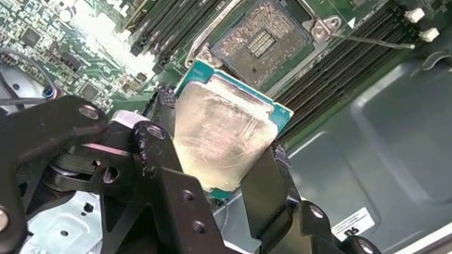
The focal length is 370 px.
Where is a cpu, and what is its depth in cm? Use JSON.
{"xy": [222, 133], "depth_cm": 14.6}
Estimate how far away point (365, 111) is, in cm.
28.9
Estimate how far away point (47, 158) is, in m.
0.086
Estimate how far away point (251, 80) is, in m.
0.289
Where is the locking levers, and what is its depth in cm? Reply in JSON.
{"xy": [375, 40], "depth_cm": 27.0}
